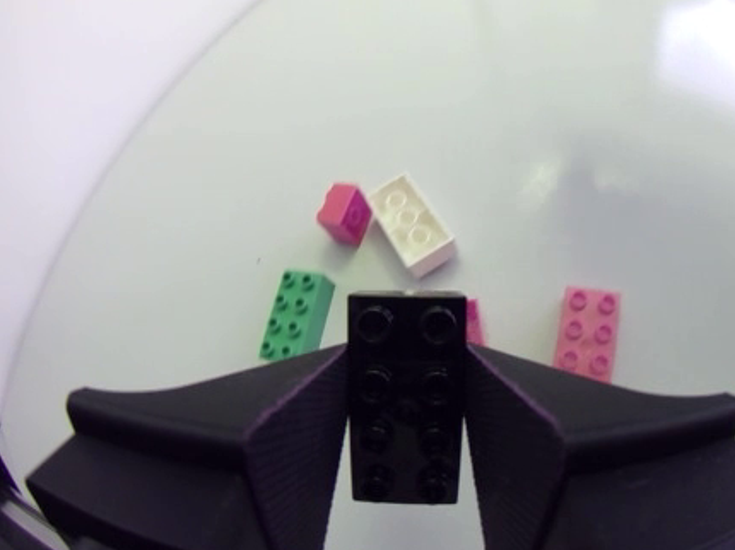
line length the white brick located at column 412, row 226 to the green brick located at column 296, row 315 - 90 millimeters
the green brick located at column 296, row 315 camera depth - 232 millimeters
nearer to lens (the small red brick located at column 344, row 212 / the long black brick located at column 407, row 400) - The long black brick
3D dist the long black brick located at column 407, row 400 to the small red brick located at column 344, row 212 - 165 millimeters
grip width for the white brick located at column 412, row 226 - 31 millimeters
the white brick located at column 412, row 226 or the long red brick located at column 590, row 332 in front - The long red brick
